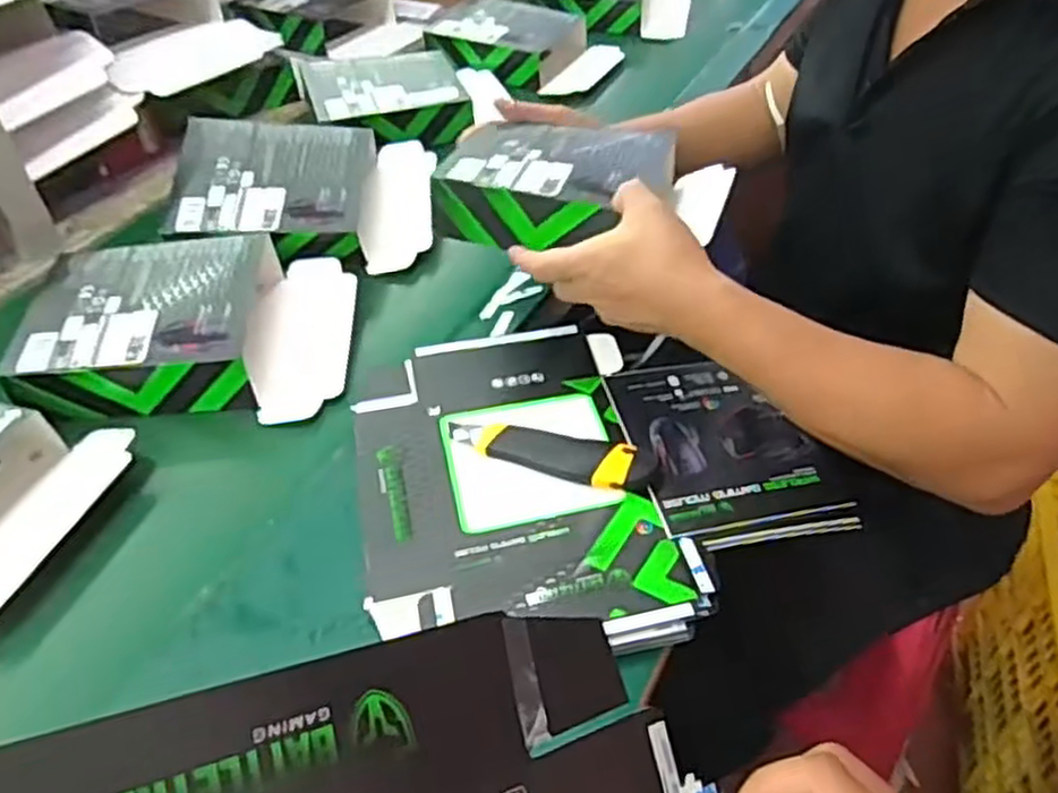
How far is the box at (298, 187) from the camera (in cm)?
87.5
